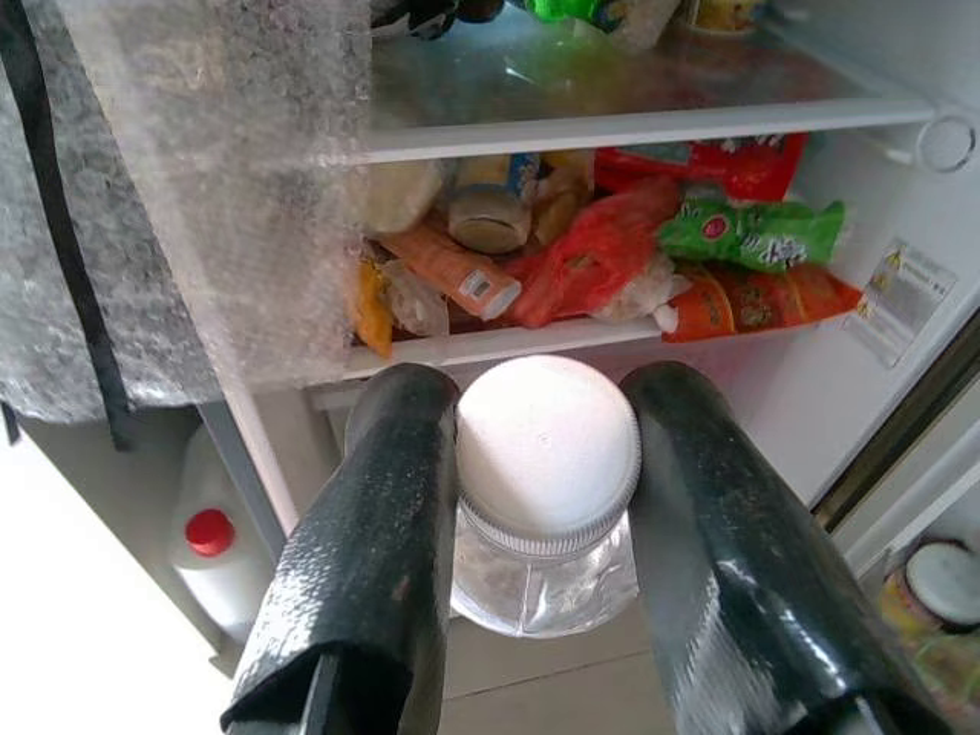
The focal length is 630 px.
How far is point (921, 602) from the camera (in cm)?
56.8
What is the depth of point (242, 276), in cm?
32.4
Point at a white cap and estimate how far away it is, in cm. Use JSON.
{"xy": [548, 435], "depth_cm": 8.6}
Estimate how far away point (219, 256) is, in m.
0.311
